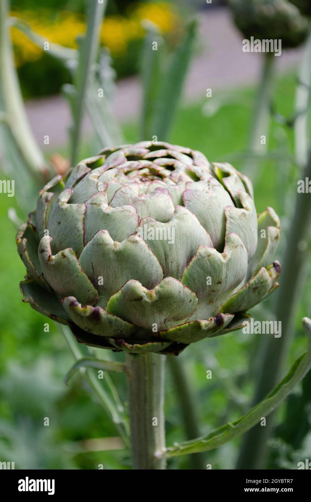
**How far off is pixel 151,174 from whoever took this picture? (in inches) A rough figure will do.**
It's 15 in away.

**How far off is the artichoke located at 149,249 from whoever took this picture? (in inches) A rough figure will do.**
It's 14 in away.

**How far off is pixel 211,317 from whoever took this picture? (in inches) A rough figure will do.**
It's 14 in away.

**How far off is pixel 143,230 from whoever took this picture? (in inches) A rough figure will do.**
It's 14 in away.

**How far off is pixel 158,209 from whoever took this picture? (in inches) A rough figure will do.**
It's 14 in away.

